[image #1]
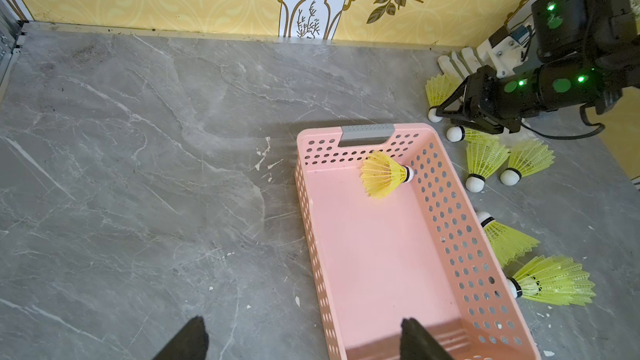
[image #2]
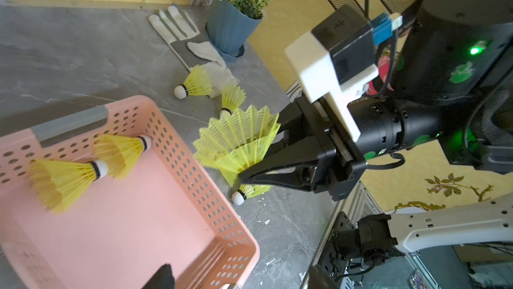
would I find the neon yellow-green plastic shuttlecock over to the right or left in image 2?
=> left
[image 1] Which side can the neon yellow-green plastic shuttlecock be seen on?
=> right
